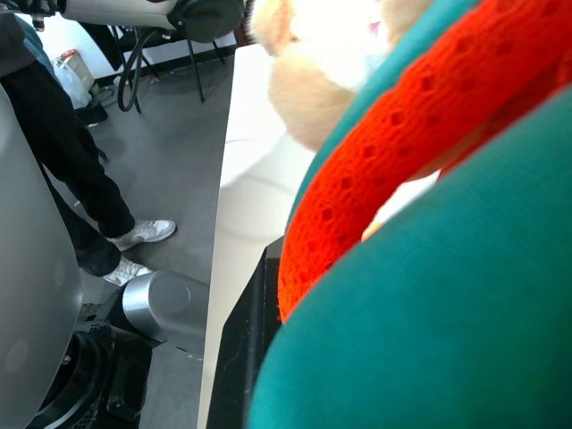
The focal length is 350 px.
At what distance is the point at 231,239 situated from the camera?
1.099 ft

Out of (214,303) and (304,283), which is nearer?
(304,283)

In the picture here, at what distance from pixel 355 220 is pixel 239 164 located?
0.355 m

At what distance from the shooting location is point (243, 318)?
6.8 centimetres

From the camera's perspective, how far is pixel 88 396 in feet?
0.933

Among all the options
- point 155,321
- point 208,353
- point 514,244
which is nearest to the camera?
point 514,244

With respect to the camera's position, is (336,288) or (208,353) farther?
(208,353)

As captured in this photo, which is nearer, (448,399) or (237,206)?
(448,399)

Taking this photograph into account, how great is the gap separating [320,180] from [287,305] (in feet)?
0.077

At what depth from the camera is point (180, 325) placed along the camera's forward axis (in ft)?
1.316

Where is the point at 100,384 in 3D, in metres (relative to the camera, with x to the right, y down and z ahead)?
(-0.153, 0.145, 0.295)

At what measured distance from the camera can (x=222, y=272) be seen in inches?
12.34

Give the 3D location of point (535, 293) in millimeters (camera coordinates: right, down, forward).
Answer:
(37, 12, 50)

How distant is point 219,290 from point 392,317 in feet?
0.864

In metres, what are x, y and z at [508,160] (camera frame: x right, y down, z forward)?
(0.034, -0.008, 0.052)

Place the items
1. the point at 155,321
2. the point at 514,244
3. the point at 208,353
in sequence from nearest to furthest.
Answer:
1. the point at 514,244
2. the point at 208,353
3. the point at 155,321

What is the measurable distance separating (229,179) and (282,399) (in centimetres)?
34.9

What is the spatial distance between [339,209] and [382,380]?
0.091 ft

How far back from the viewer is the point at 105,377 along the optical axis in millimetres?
301

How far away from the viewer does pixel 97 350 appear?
0.305m

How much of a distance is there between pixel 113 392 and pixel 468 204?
1.112 ft

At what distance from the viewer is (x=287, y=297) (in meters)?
0.065

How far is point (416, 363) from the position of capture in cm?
5.3
